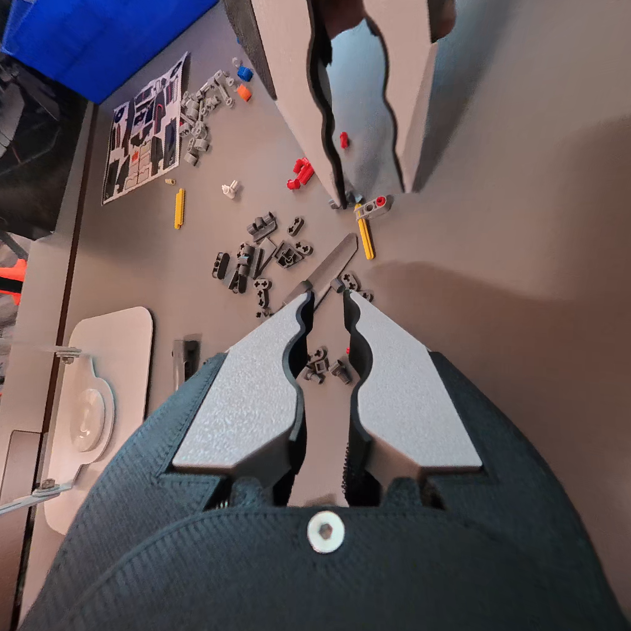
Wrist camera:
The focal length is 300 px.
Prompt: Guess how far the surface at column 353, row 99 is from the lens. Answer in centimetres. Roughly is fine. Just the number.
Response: 23

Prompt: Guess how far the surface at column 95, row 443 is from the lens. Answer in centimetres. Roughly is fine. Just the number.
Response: 30

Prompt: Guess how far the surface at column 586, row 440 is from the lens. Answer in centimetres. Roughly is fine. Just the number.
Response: 12

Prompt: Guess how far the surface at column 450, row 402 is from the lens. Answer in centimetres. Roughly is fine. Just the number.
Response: 8

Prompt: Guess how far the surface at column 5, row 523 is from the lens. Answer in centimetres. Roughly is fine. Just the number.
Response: 39

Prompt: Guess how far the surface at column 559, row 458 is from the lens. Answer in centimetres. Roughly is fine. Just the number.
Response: 12

